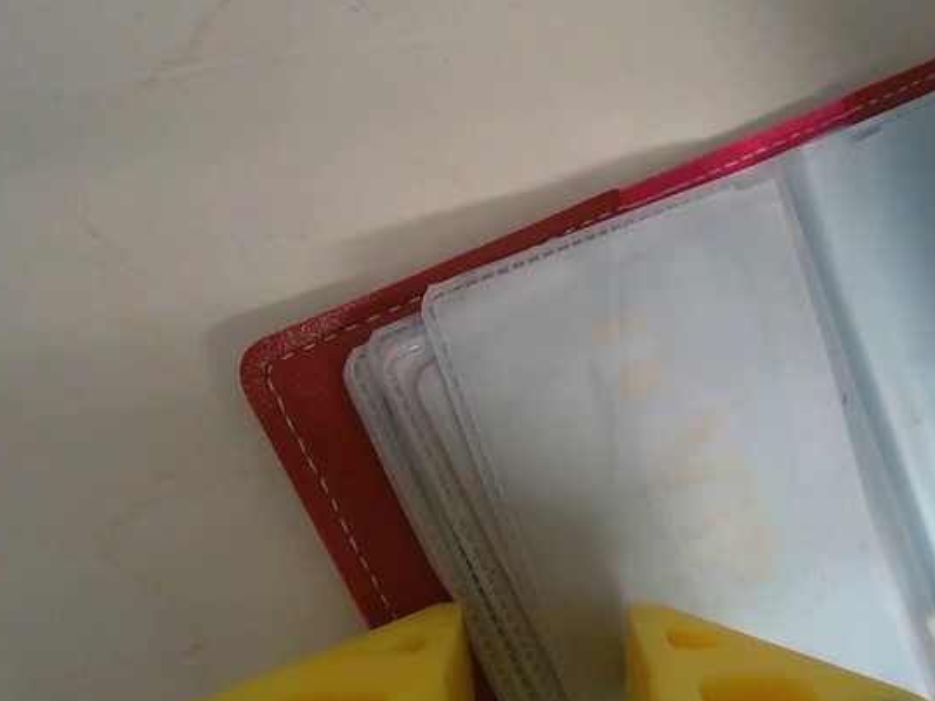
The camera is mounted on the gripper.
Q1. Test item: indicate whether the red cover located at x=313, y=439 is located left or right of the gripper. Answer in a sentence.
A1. The red cover located at x=313, y=439 lies to the gripper's left.

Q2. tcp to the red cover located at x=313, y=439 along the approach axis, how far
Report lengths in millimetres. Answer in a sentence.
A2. Along the gripper's pointing direction, the red cover located at x=313, y=439 lies ahead of the fingertips by 9 millimetres.

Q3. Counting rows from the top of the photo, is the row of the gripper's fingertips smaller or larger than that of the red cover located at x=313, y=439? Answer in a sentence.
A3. The row number is larger for the gripper's fingertips.

